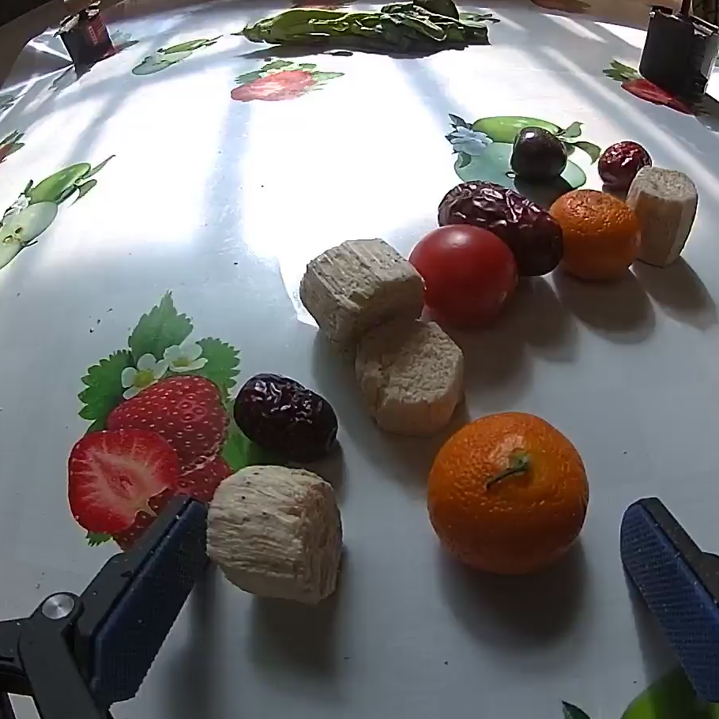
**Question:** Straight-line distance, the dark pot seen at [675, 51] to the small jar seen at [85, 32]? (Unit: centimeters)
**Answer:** 61.2 centimeters

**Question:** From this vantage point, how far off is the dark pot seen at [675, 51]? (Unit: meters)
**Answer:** 0.264 meters

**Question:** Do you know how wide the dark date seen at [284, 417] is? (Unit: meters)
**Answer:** 0.027 meters

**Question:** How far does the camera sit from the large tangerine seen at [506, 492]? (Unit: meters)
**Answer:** 0.089 meters

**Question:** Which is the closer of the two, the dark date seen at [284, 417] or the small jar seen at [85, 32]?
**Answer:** the dark date

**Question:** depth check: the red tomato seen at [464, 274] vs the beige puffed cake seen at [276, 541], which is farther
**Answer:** the red tomato

